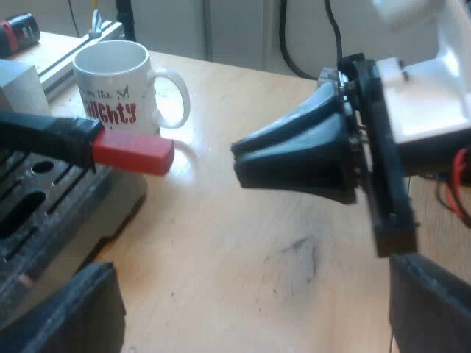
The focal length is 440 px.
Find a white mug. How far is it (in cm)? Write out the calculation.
Pixel: (115, 75)
Edge pixels: (82, 99), (177, 74)
Size in pixels = sqrt((177 - 82)**2 + (99 - 74)**2) = 98 px
True size ~ 10.6 cm
Depth = focal length * true size / size in pixels = 440 * 10.6 / 98 = 47.6 cm
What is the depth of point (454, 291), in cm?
9.2
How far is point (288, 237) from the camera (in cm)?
41.8
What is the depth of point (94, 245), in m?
0.38
